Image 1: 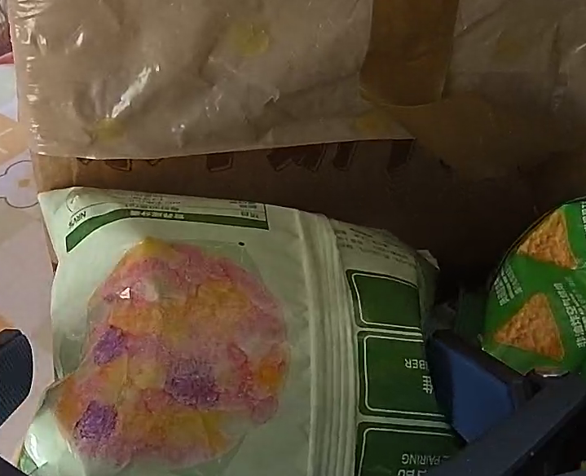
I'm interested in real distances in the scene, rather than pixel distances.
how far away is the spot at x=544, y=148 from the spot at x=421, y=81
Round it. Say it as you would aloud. three inches
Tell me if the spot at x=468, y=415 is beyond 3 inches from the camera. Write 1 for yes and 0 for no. 1
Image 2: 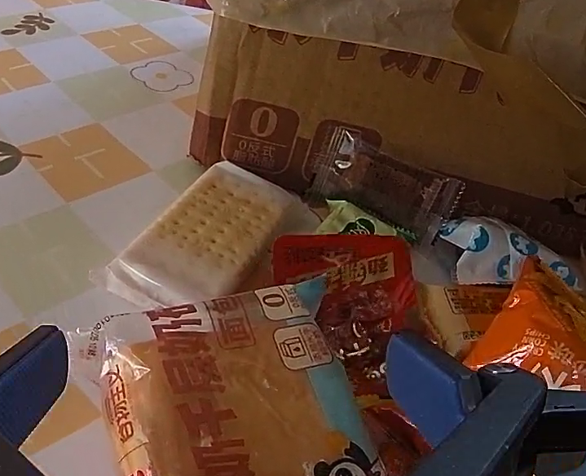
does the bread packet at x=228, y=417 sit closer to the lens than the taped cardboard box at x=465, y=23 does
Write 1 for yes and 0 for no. 1
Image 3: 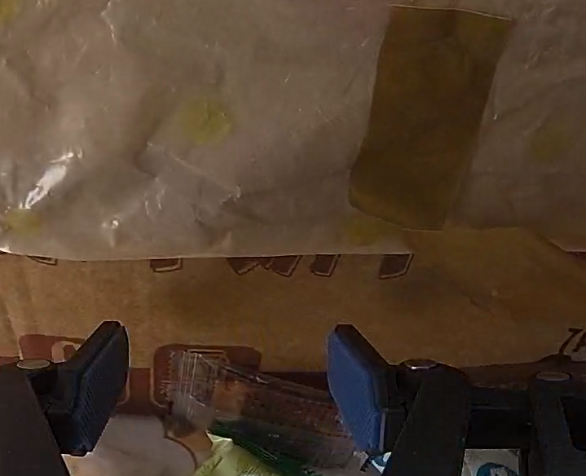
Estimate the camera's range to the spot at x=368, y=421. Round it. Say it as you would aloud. four inches
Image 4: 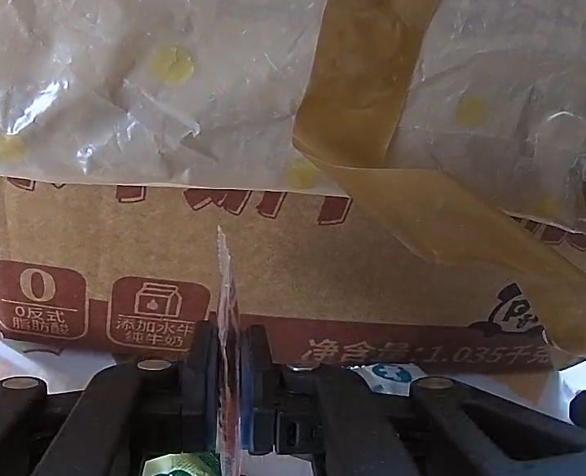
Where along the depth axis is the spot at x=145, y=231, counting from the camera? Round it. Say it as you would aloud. seven inches
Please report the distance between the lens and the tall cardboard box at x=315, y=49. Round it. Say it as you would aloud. six inches
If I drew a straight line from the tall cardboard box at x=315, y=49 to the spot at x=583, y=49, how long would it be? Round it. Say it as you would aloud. three inches
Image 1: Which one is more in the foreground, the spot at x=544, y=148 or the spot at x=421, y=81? the spot at x=421, y=81
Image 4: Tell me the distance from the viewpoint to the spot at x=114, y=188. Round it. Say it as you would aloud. seven inches
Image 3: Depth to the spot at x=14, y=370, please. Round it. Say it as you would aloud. four inches
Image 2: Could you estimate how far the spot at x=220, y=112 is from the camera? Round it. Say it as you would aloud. twelve inches
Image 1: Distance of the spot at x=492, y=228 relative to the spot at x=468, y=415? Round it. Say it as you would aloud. six inches
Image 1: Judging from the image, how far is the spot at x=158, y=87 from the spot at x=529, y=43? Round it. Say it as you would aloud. five inches
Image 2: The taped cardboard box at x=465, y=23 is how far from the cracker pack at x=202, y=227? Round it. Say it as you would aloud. six inches
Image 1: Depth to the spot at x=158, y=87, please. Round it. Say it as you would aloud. seven inches
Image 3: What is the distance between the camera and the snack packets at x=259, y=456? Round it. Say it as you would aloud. eight inches
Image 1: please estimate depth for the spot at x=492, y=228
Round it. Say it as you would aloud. ten inches
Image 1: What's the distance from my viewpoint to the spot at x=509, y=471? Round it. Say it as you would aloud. three inches
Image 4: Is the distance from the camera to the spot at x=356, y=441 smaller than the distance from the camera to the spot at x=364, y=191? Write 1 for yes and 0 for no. 1
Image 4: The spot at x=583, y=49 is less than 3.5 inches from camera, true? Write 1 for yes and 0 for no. 0
